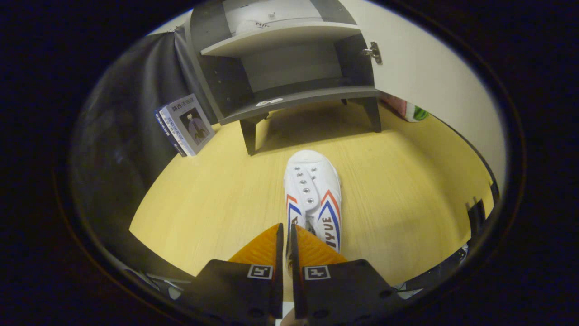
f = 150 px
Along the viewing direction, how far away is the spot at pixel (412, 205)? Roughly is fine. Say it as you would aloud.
One hundred sixty-seven millimetres
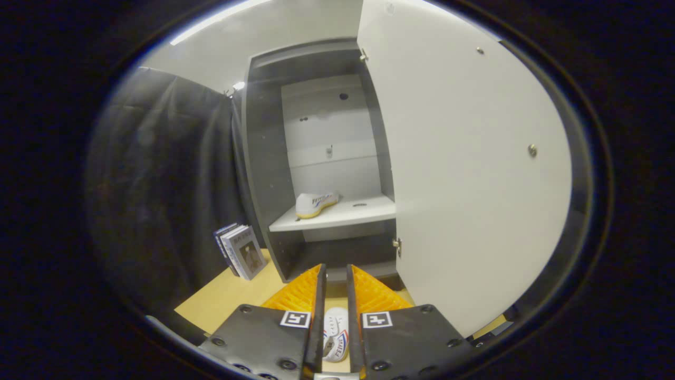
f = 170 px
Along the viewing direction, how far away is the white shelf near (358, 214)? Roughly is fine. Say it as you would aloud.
Four hundred thirty-eight millimetres
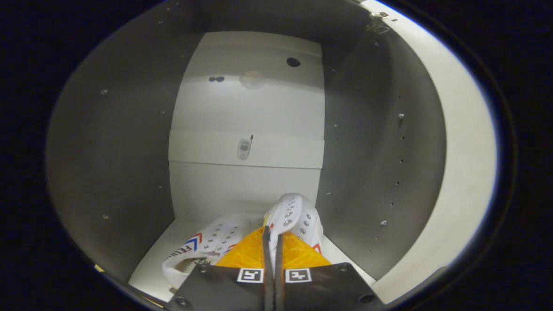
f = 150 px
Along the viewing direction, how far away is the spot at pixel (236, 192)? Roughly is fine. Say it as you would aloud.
Three hundred four millimetres
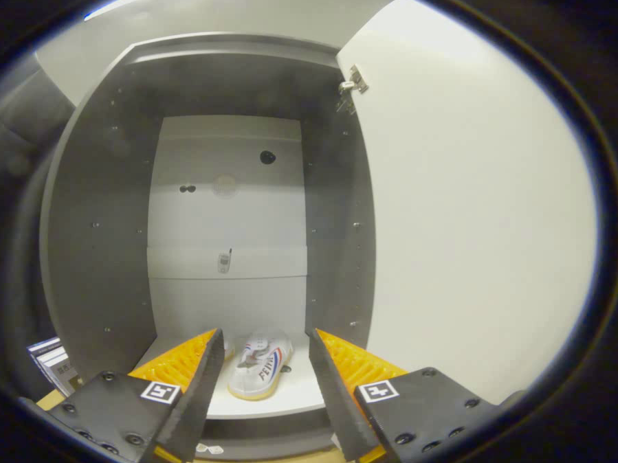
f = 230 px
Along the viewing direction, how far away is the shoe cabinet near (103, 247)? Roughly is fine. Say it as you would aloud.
Two hundred two millimetres
